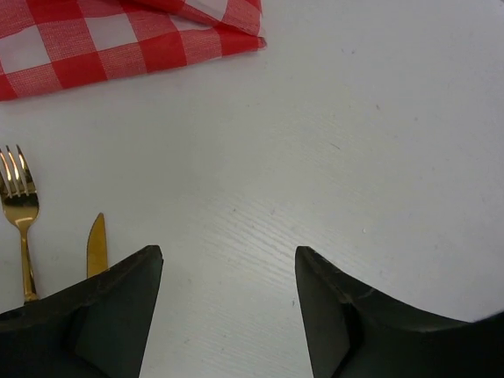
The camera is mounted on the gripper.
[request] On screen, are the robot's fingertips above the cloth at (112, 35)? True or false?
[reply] False.
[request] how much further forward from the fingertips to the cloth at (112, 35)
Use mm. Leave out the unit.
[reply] 184
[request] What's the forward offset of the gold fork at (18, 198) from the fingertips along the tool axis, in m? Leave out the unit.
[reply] 0.083
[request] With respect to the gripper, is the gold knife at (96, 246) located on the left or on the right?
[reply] left
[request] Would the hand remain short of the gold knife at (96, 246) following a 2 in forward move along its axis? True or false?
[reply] True.
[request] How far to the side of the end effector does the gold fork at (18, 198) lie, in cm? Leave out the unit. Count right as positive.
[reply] -15.8
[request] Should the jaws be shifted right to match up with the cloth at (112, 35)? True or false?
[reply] False.
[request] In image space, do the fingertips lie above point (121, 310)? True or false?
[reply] True.
